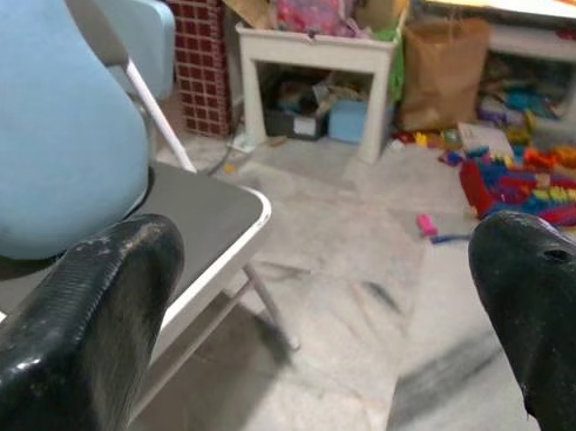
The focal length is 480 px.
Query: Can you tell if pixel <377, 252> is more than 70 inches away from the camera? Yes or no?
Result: no
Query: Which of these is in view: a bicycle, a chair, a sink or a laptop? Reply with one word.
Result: Chair
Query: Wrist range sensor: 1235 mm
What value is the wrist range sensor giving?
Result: The wrist range sensor reads 1235 mm.
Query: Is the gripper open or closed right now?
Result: Wide open
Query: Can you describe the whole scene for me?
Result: The camera looks between two black gripper fingers at a room with a pale, grey-veined stone floor. A chair with a grey seat and a light blue object on it is on the left, with a small white table further back. Colourful toys and small items are scattered on the right, near a brown paper bag.
